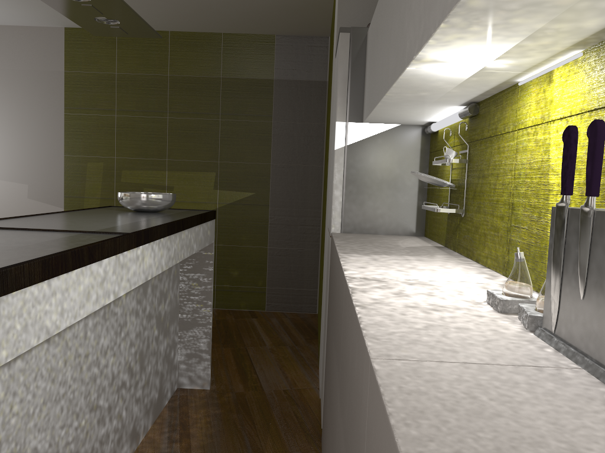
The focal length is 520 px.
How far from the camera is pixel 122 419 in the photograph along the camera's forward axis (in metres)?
2.34

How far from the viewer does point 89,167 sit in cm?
527

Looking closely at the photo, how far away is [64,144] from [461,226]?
452 centimetres

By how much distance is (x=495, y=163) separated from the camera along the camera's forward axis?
1.62 metres

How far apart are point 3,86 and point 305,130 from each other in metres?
3.04

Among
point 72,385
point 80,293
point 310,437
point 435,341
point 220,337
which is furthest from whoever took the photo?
point 220,337

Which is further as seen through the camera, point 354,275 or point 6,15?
point 6,15

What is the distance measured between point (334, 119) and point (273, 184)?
253 cm

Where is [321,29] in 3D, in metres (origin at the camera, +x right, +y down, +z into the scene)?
(0.18, -1.84, 4.88)

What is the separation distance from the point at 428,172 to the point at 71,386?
1.81 m

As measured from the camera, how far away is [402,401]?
60 centimetres

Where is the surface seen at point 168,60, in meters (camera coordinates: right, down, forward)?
(-1.32, -1.64, 5.16)

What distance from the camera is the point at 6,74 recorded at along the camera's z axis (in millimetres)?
5211

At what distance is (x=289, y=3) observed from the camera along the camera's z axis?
13.8ft

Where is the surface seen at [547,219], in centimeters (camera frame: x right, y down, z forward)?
(58, -2, 124)

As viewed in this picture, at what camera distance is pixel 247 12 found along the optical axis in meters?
4.46

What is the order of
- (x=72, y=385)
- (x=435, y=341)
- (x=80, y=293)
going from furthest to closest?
1. (x=72, y=385)
2. (x=80, y=293)
3. (x=435, y=341)

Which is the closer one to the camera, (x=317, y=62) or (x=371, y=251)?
(x=371, y=251)

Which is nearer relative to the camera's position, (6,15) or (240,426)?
(240,426)

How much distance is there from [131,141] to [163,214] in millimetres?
2810

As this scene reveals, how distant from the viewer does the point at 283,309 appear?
5335mm

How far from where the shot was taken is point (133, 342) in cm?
245

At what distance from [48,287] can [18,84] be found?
4.83 m
